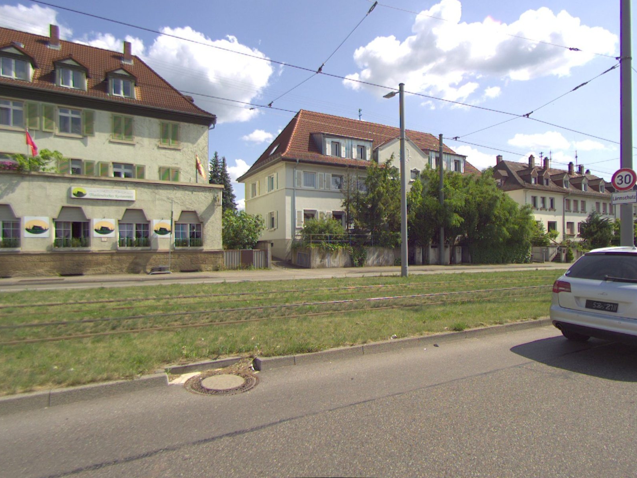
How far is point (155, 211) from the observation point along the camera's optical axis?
75.3ft

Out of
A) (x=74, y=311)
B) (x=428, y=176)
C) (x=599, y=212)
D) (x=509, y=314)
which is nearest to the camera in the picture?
(x=509, y=314)

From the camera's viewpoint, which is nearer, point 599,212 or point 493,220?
point 493,220

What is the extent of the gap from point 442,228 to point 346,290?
78.5ft

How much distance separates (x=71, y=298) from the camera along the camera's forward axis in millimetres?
10005

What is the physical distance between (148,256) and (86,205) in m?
4.01

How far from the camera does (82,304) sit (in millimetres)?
8720

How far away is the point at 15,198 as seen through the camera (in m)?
19.9

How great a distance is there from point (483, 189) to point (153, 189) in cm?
2617

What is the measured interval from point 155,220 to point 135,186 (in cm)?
212

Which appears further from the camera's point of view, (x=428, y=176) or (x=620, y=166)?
(x=428, y=176)

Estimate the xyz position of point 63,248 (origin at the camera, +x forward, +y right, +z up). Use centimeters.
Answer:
(2079, -1308, -47)

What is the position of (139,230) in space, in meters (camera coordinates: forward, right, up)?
(22.93, -10.19, 0.48)

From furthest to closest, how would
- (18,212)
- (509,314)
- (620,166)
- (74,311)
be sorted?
(18,212) > (620,166) > (74,311) > (509,314)

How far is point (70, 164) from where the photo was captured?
82.3 feet

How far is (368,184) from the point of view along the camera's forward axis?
3357 cm

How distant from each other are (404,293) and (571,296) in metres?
5.88

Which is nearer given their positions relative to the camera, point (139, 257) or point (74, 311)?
point (74, 311)

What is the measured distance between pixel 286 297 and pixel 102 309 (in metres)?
4.13

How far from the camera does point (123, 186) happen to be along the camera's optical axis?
22.1 meters

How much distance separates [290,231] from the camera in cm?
3041

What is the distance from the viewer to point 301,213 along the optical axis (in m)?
32.3

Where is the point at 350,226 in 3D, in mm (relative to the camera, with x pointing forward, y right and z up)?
(34478, 2810, 1023)
